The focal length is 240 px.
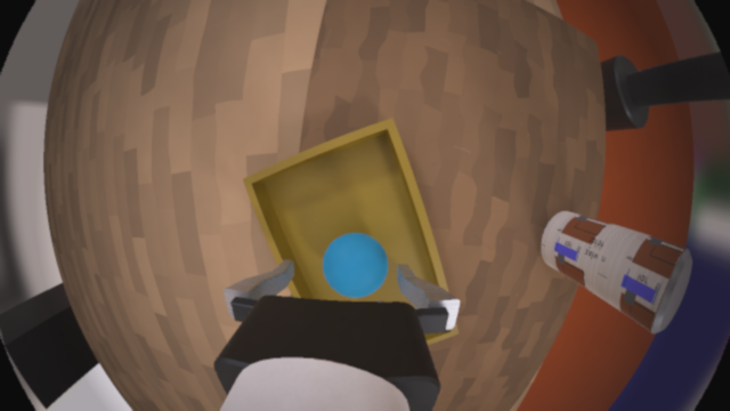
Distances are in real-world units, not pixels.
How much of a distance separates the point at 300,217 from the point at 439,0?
21.5cm

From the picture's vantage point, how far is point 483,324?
18.7 centimetres

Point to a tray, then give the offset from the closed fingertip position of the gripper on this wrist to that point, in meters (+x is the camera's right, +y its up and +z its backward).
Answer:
[347, 206], offset (-0.001, 0.038, -0.034)

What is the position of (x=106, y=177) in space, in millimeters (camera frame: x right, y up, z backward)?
(-327, 35, -176)

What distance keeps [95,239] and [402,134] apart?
0.439 meters

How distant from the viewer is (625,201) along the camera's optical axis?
1040 mm

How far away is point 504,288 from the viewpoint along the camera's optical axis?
181mm

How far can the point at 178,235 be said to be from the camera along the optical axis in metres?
0.183

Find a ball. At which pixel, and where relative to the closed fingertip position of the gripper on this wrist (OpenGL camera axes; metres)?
[355, 265], offset (0.006, 0.004, 0.003)

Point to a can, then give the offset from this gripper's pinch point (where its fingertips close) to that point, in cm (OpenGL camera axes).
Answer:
[610, 266], offset (16.4, 0.0, 4.7)

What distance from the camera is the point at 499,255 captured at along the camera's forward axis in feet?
0.580

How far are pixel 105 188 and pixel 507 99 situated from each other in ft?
1.482

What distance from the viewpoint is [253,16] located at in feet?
0.495

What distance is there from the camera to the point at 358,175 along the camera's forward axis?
0.548 ft

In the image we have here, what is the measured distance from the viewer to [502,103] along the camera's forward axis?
158 millimetres

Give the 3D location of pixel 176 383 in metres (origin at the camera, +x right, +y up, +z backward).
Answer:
(-0.302, -0.284, -0.224)

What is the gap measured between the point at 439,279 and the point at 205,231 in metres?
0.196

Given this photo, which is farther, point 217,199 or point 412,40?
point 217,199
